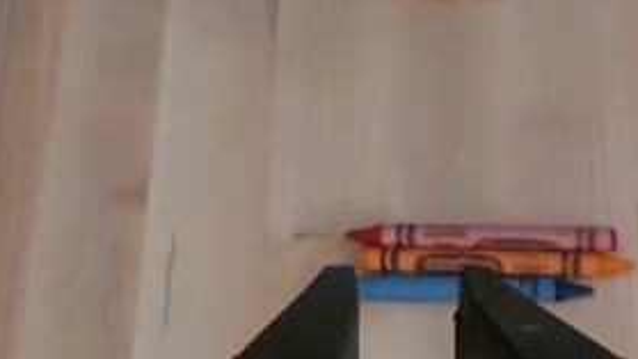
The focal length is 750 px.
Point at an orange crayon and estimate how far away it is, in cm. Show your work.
Location: (383, 259)
Edge pixels: (360, 259), (634, 266)
Apparent size = sqrt((634 - 360)^2 + (266 - 259)^2) = 274 px
Actual size ≈ 9.2 cm
Depth = focal length * actual size / apparent size = 750 * 9.2 / 274 = 25.2 cm
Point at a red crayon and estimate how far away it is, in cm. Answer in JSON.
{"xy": [504, 236], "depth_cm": 25.4}
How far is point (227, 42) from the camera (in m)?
0.29
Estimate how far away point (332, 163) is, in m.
0.28
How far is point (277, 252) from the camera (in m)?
0.27
